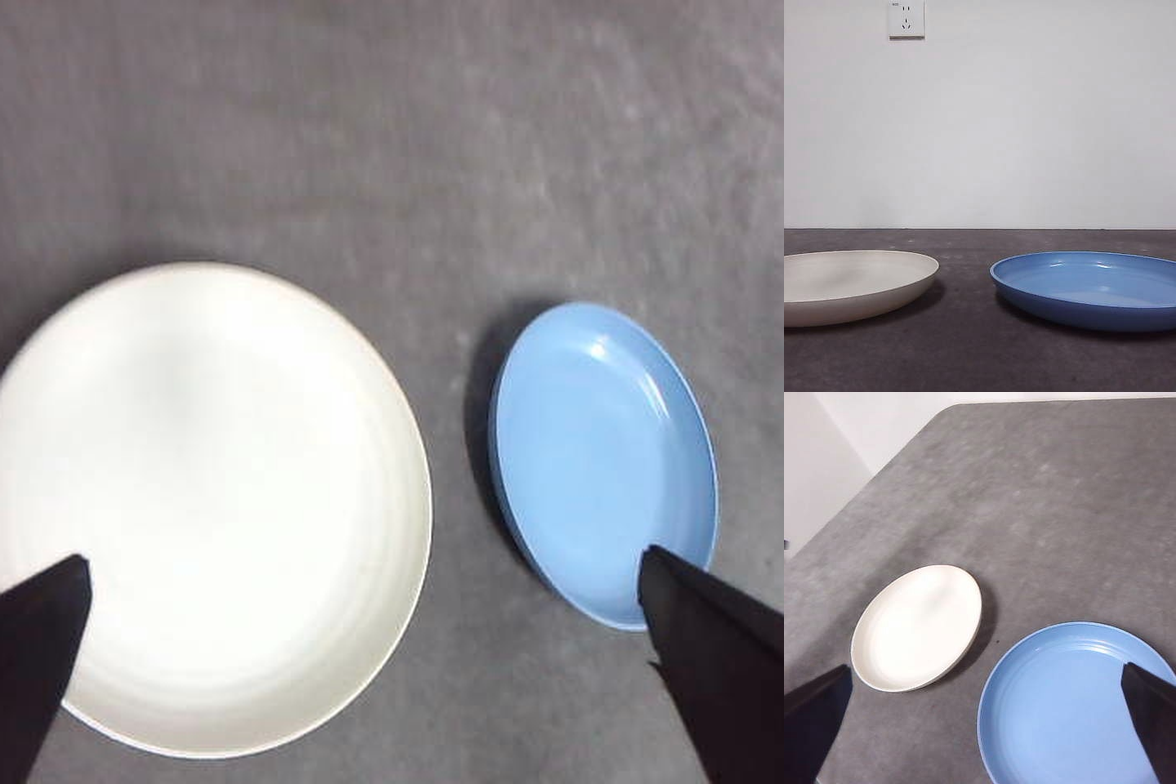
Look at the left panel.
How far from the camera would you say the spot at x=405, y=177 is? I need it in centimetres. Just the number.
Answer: 44.9
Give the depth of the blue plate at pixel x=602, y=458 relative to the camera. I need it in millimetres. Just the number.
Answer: 482
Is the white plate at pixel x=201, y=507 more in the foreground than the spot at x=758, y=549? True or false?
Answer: True
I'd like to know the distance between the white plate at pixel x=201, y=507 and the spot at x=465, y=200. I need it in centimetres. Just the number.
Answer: 26.4
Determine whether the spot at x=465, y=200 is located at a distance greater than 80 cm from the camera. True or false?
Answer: False
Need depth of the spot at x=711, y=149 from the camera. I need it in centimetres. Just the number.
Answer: 68.3
